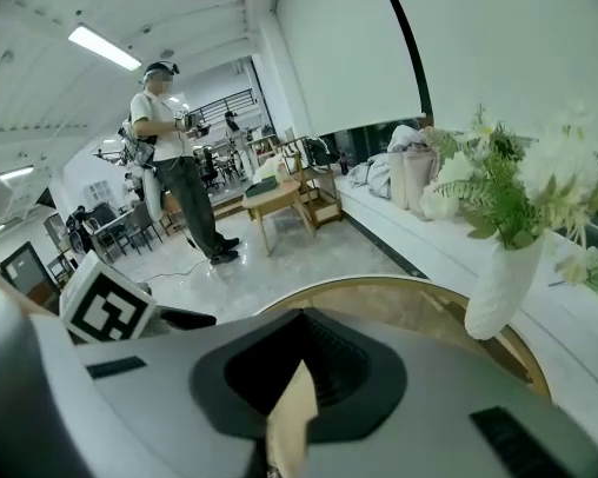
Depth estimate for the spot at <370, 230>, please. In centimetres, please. 120.1 cm
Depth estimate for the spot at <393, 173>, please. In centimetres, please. 67.0 cm
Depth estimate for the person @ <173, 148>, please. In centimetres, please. 105.2 cm
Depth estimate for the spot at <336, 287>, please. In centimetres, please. 43.4 cm
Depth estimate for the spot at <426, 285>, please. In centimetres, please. 33.4 cm
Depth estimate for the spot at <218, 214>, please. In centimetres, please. 300.7 cm
